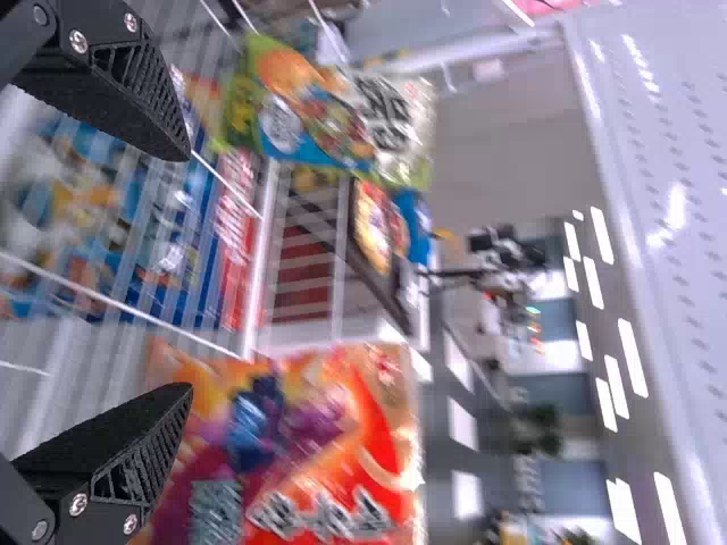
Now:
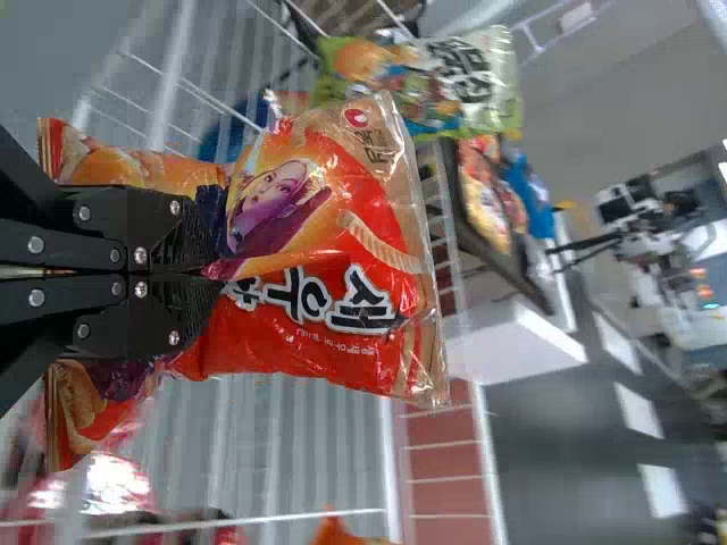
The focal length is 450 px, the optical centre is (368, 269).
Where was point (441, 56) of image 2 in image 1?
[367, 94]
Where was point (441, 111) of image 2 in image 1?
[355, 151]
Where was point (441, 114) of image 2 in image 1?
[354, 153]
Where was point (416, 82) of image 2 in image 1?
[338, 115]
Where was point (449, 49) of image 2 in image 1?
[375, 89]
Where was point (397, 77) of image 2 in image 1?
[320, 103]
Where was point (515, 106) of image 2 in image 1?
[425, 165]
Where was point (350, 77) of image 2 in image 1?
[270, 87]
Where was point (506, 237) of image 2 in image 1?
[384, 259]
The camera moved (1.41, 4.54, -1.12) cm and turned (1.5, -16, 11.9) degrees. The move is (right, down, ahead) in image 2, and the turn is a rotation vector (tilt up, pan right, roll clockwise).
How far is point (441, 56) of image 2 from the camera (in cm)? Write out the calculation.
In image 1: (367, 94)
Lens distortion: small
Corrected for the turn = (367, 94) rotated by (-1.5, 16, -11.9) degrees = (458, 94)
Parallax in y = 94 - 56 = 38 px
Pixels from centre = 94 - 269 = -175 px
Depth = (focal length * move down - pixels from centre * move ahead) / parallax = (450 * 4.54 - (-175) * (-1.12)) / 38 = (2043 - 196) / 38 = 1847 / 38 = 48.6 cm
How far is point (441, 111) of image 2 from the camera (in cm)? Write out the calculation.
In image 1: (355, 151)
Lens distortion: small
Corrected for the turn = (355, 151) rotated by (-1.5, 16, -11.9) degrees = (458, 153)
Parallax in y = 153 - 111 = 42 px
Pixels from centre = 153 - 269 = -116 px
Depth = (focal length * move down - pixels from centre * move ahead) / parallax = (450 * 4.54 - (-116) * (-1.12)) / 42 = (2043 - 129.92) / 42 = 1913.08 / 42 = 45.5 cm
